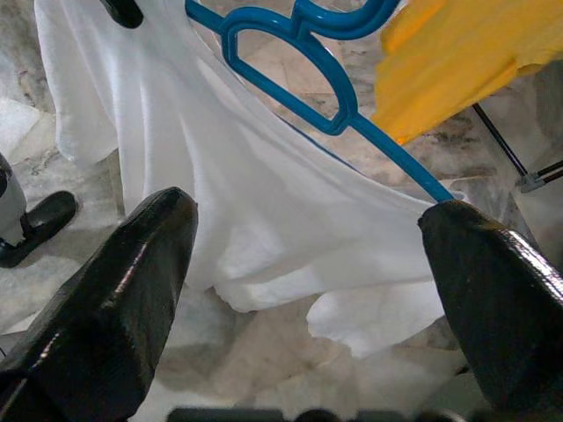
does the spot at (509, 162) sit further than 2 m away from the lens Nope
